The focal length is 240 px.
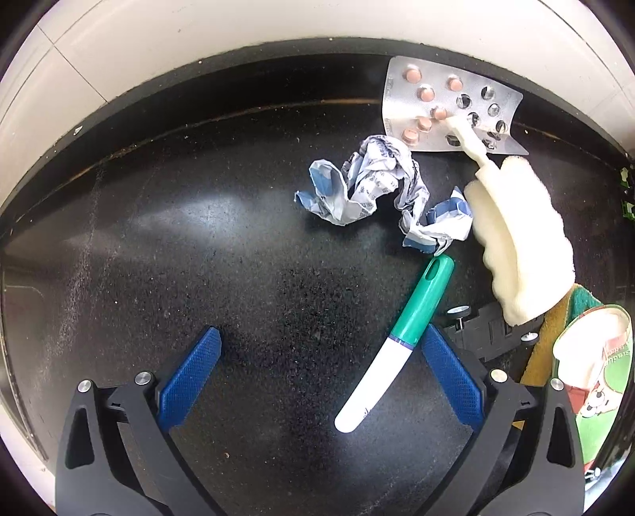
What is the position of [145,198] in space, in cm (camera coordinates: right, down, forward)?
(-12.1, -4.2, 13.5)

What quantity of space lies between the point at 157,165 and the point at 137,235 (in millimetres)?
53

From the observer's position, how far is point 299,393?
11.6cm

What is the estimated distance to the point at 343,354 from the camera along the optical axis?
11.9cm

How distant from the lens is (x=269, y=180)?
13.3cm

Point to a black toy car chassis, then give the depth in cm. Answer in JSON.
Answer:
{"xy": [488, 329], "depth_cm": 10.7}

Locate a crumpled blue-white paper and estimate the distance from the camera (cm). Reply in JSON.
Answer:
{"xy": [373, 186], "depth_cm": 10.3}

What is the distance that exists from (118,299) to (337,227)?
6.20 inches

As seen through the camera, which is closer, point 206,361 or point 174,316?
point 206,361

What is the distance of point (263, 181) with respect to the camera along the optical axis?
0.13m

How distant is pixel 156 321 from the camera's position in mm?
124

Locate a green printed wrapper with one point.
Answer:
(599, 389)

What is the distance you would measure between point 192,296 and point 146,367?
6.6 cm

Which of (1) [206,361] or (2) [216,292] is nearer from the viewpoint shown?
(1) [206,361]

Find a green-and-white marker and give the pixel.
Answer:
(397, 341)

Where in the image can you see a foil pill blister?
(444,107)

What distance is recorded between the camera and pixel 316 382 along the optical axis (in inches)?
4.60

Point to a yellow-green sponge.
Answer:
[551, 329]

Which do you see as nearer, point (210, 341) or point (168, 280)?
point (210, 341)

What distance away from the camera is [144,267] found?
12.9cm

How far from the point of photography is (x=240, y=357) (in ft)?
0.39

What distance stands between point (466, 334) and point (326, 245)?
0.09m

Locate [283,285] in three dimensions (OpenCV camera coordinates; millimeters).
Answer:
(-18, 14, 125)
